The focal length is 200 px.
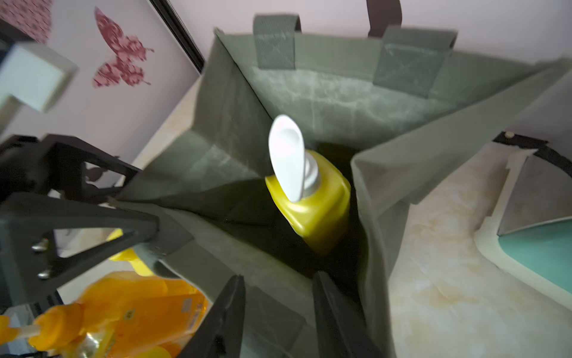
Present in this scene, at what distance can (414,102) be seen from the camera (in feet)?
0.490

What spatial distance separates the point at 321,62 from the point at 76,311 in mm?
342

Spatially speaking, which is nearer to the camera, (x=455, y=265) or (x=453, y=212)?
(x=455, y=265)

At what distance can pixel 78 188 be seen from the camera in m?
0.188

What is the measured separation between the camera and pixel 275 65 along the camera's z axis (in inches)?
7.44

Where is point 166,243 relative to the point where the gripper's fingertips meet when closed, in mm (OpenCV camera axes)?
(-91, 3, 66)

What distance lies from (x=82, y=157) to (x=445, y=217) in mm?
490

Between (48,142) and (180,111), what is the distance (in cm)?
53.4

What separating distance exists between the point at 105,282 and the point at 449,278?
477mm

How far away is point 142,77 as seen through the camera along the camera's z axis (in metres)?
0.610

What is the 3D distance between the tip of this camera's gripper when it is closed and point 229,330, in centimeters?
3.2

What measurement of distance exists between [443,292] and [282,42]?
1.254 feet

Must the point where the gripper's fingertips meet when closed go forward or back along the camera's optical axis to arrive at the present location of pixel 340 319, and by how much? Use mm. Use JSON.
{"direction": "back", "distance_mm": 29}

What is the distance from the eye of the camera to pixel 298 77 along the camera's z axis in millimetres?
190

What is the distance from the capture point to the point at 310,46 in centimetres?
16.2

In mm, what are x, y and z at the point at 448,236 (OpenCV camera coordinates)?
(274, 96, 322)

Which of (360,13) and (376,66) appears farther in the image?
(360,13)

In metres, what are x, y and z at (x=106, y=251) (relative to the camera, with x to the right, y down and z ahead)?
(-0.130, 0.056, 0.151)

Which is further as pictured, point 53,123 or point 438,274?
point 53,123

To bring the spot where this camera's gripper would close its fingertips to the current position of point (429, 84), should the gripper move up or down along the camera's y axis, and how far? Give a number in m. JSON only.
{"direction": "up", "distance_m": 0.106}

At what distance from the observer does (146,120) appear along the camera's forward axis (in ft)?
2.172

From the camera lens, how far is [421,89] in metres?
0.139

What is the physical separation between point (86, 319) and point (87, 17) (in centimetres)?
61.1

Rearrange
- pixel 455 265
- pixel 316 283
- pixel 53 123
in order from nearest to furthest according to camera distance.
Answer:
pixel 316 283 < pixel 455 265 < pixel 53 123

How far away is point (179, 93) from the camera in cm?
71.5

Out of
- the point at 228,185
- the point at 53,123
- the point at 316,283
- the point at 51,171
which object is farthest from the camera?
the point at 53,123

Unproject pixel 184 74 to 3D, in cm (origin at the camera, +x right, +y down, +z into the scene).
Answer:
(-33.4, -32.1, 70.7)
